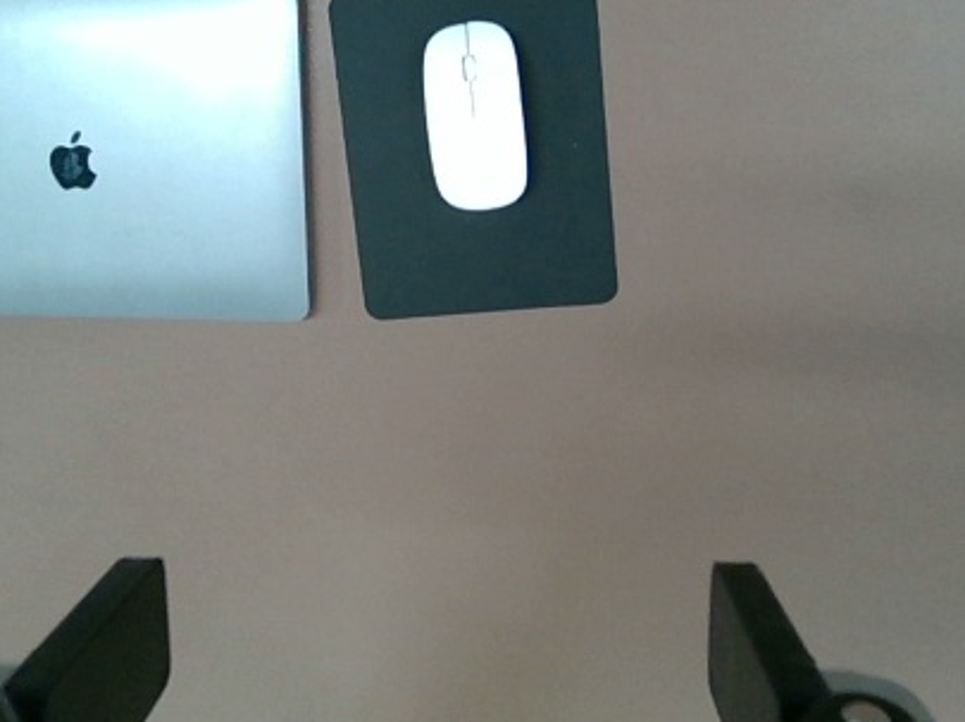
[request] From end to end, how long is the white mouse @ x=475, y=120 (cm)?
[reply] About 11.4 cm
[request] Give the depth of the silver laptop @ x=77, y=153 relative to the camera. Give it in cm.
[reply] About 58.9 cm
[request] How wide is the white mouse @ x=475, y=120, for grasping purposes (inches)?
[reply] About 2.2 in
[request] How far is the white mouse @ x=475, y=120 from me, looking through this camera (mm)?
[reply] About 562 mm
